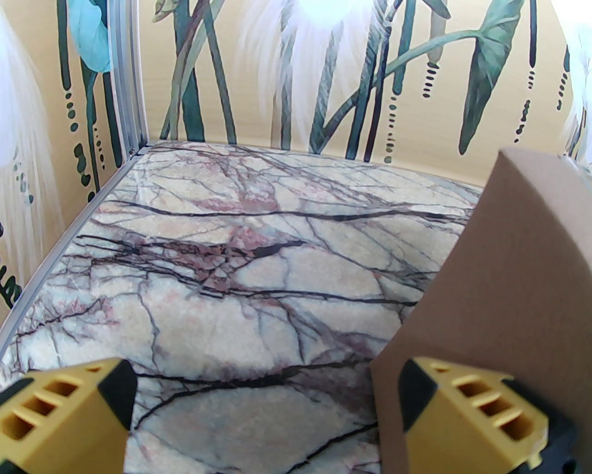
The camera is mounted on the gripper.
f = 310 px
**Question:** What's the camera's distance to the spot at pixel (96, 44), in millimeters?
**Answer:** 314 millimeters or so.

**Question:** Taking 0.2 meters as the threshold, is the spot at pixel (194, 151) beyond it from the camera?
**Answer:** yes

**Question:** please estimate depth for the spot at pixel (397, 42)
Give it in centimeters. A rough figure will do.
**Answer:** The depth is 32 centimeters.

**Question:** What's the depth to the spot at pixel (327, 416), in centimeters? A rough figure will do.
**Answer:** Maybe 16 centimeters.

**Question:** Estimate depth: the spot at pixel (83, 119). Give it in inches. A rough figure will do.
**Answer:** About 13 inches.

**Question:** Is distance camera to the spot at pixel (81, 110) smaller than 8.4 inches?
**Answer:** no

